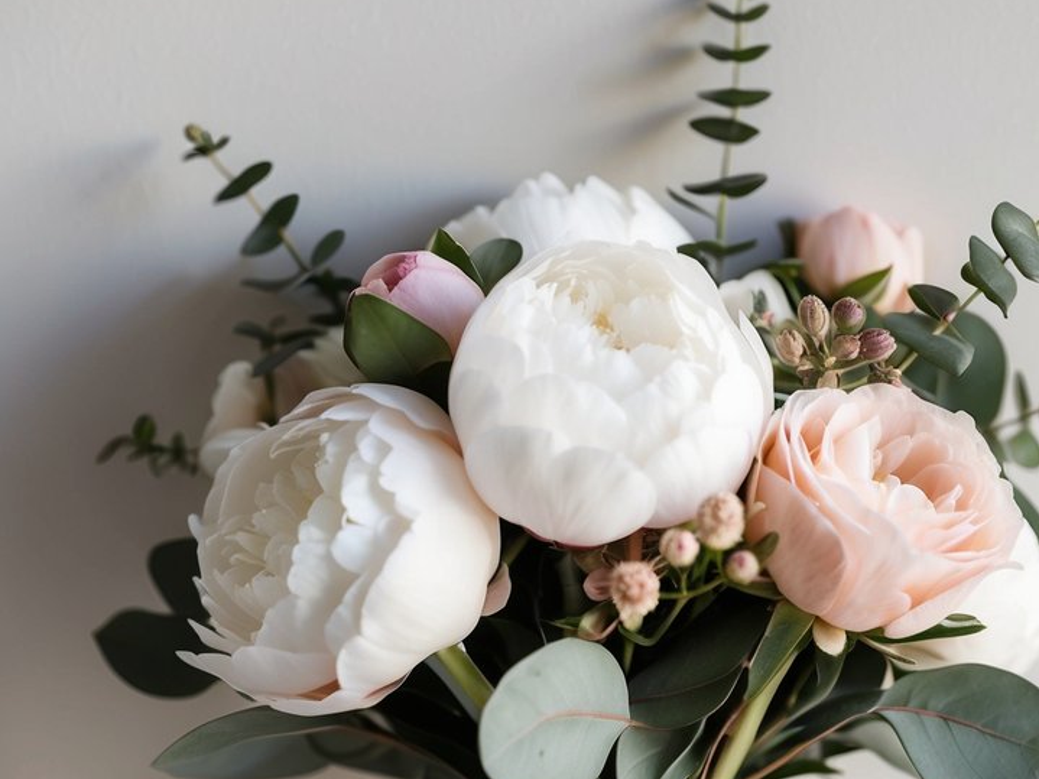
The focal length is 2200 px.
distance from camera to the pale pink rose at x=879, y=506: 58.3 cm.
deeper of the white peony at x=340, y=551 and the eucalyptus sprig at x=727, y=123: The eucalyptus sprig.
the bouquet at x=616, y=636 depth from viewpoint: 63.3 cm.
depth at point x=864, y=278: 68.0 cm.
